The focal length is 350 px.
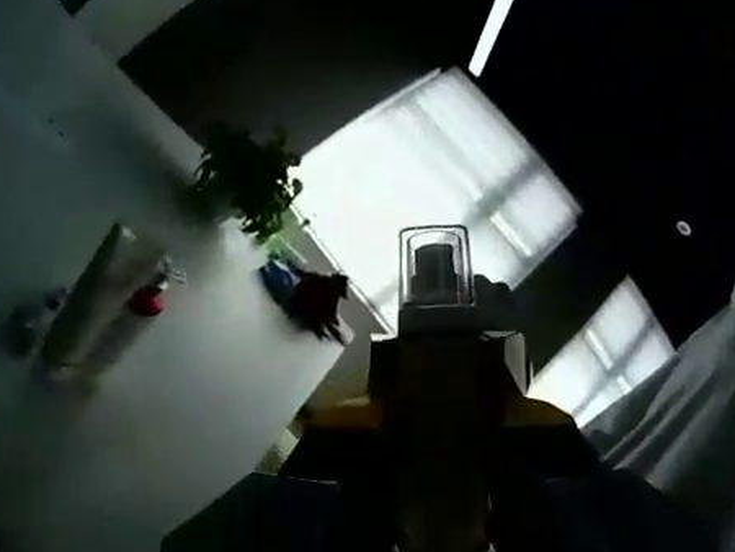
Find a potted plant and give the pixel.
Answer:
[245, 173]

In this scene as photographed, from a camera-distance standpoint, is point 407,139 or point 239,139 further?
point 407,139

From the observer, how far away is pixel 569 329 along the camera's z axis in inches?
94.46

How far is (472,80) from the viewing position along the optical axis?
8.417ft

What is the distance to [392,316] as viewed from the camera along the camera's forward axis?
2485 millimetres

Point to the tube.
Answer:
(87, 320)

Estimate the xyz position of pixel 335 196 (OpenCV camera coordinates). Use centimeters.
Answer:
(-24.8, -58.7, 254.6)

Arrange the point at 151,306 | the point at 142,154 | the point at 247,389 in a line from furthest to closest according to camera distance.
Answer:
the point at 142,154 > the point at 247,389 > the point at 151,306

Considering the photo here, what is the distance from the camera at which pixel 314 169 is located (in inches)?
100.75

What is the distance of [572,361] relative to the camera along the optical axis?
7.794 ft

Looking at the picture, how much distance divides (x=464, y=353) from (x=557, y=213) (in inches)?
112.27

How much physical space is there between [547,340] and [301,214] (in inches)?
83.81

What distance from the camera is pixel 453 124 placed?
100.37 inches

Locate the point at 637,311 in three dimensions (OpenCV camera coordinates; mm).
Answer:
(2373, 393, 2388)

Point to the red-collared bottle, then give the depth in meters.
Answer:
(146, 302), 0.246 meters

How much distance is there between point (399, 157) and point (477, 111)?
80.7 centimetres

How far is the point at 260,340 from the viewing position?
765 millimetres

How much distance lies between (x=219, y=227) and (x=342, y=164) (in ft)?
5.55

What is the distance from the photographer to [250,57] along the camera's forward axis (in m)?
2.53

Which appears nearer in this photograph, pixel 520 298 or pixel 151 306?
pixel 151 306
